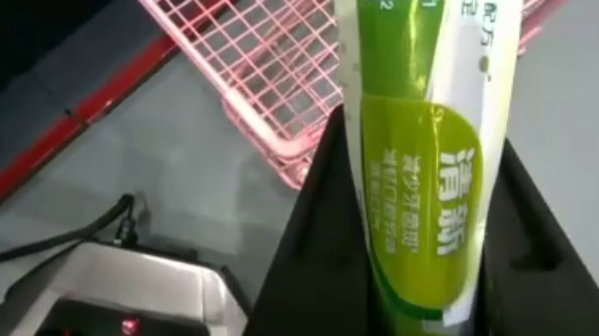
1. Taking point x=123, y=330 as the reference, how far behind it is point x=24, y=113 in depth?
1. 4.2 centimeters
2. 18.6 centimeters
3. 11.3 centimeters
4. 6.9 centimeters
2.
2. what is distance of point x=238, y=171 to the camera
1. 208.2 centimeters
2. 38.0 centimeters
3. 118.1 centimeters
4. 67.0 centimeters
3.
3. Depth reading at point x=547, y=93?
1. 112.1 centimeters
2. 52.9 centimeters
1.
